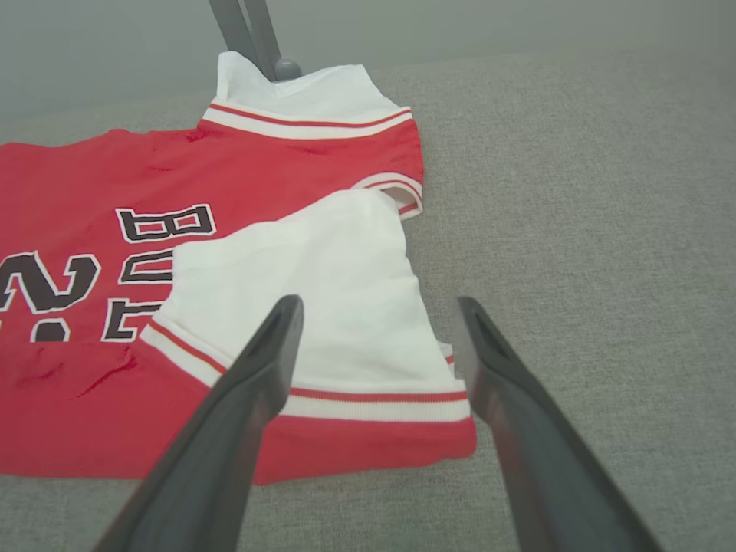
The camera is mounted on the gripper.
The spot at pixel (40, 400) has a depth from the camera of 18.9 cm.
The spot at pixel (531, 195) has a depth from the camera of 23.9 cm.
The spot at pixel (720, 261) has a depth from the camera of 21.0 cm.
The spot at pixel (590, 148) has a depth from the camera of 26.0 cm.
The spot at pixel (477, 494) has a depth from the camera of 16.2 cm.
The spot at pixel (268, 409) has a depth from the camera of 8.2 cm.
